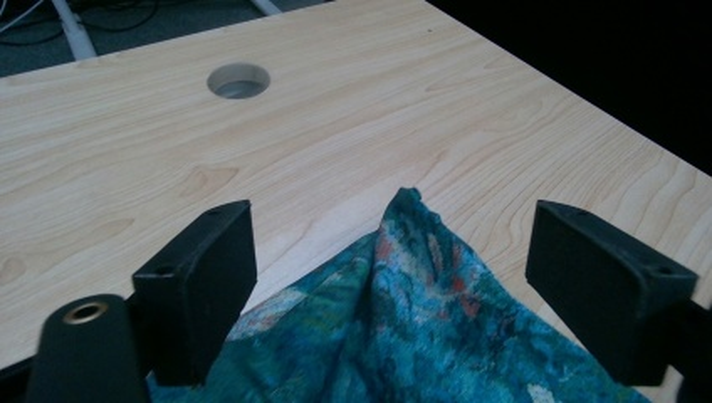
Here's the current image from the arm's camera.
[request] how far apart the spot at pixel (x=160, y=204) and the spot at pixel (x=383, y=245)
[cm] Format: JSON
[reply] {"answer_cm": 14.1}
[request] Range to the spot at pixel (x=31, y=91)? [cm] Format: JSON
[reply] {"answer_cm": 26.8}
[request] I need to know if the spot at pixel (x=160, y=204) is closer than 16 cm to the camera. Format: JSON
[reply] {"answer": false}
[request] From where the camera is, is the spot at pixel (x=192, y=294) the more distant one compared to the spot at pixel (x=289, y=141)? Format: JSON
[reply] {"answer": false}
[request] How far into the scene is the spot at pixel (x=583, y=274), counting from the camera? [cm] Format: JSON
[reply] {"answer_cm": 7.8}
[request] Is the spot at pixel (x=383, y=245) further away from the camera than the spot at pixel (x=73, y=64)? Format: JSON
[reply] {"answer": false}
